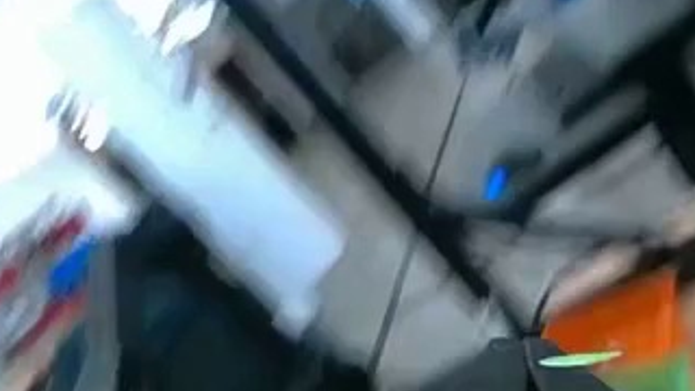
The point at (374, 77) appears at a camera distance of 498cm.
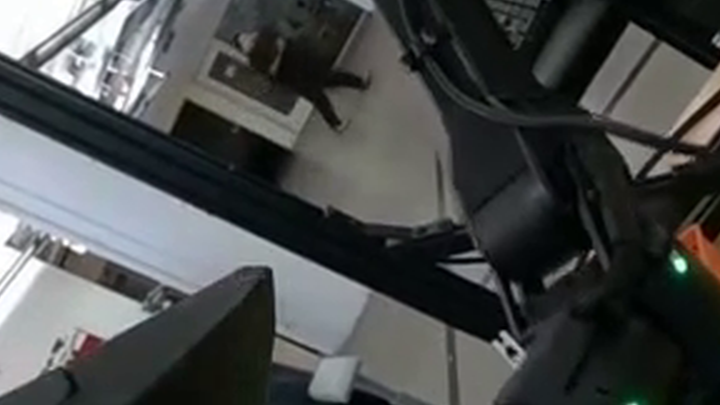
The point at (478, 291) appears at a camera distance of 71cm.
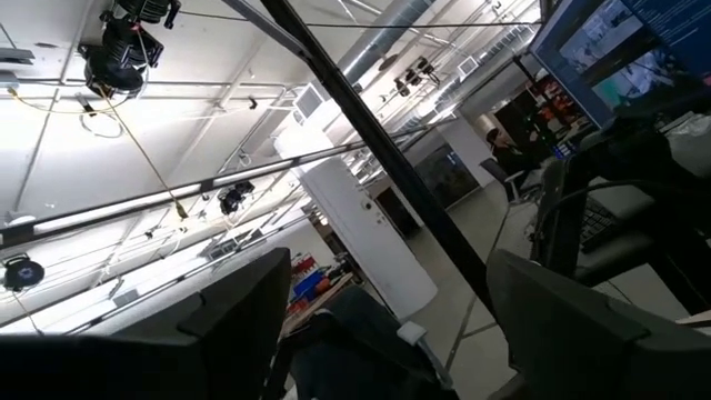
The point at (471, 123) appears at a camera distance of 498cm.
